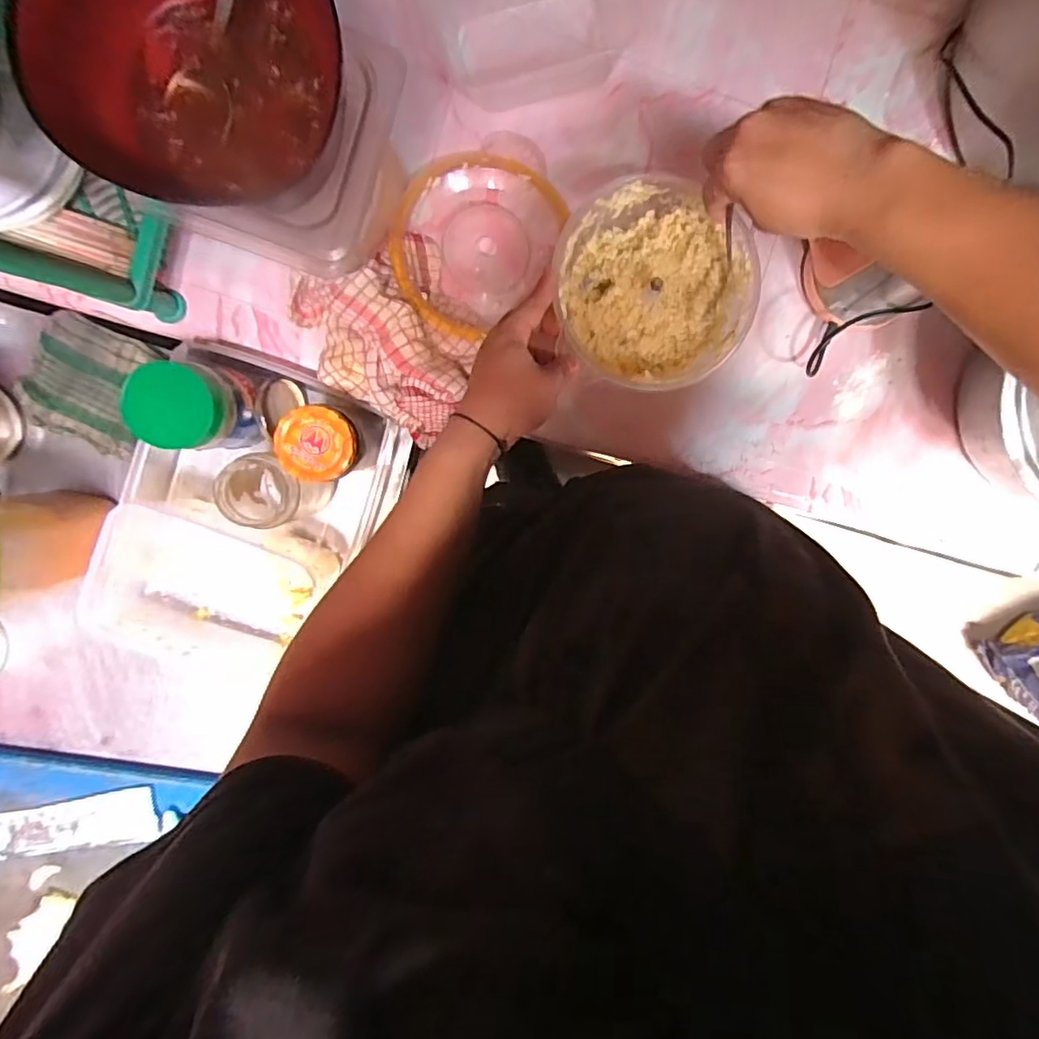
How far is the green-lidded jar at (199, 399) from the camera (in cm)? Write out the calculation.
Endpoints: (118, 405), (254, 405)
True size ~ 12.3 cm
Size in the image = 254 - 118 = 136 px
Focal length ~ 580 px
Depth = focal length * true size / size in the image = 580 * 12.3 / 136 = 52.5 cm
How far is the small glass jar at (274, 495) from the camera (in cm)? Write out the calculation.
Endpoints: (212, 490), (335, 490)
True size ~ 11.8 cm
Size in the image = 335 - 212 = 123 px
Depth = focal length * true size / size in the image = 580 * 11.8 / 123 = 55.6 cm
